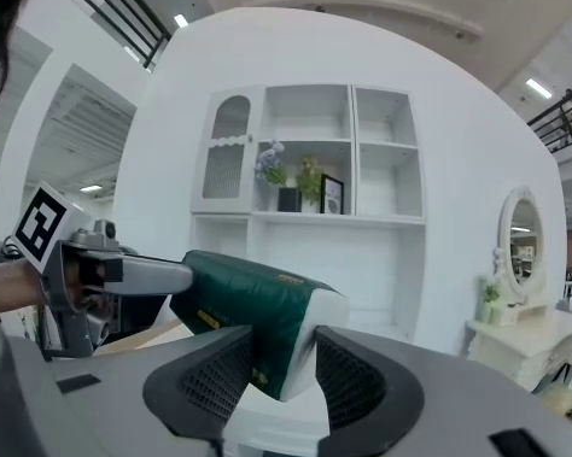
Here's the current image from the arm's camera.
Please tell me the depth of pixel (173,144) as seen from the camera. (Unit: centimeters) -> The camera is separated from pixel (173,144) by 114.7 cm.
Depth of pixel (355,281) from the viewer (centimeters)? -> In this image, the depth of pixel (355,281) is roughly 86.2 cm.
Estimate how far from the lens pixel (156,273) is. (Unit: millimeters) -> Seen from the camera, pixel (156,273) lies at a depth of 133 mm.
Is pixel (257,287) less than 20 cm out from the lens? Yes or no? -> Yes
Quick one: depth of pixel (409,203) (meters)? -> The range from the camera to pixel (409,203) is 0.721 m.
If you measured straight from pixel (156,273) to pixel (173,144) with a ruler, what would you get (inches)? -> As the crow flies, pixel (156,273) to pixel (173,144) is 55.1 in.
